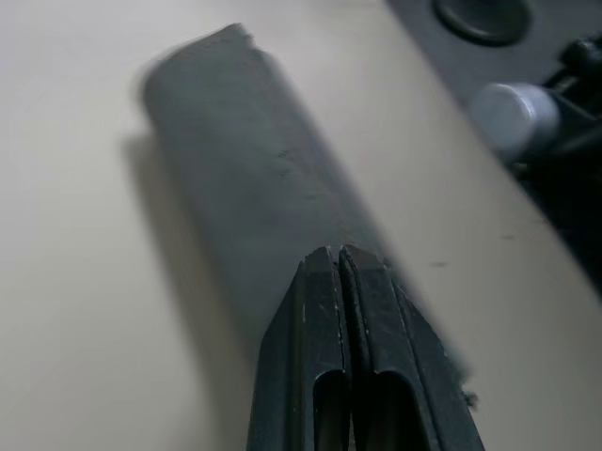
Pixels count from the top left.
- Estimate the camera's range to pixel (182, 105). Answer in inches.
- Roughly 5.5 in from the viewpoint.
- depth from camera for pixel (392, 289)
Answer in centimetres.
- Around 7.1 cm.
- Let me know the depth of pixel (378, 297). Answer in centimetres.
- About 6.9 cm from the camera.
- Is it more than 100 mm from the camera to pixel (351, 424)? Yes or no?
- no
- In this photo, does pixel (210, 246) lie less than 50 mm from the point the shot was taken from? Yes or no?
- no
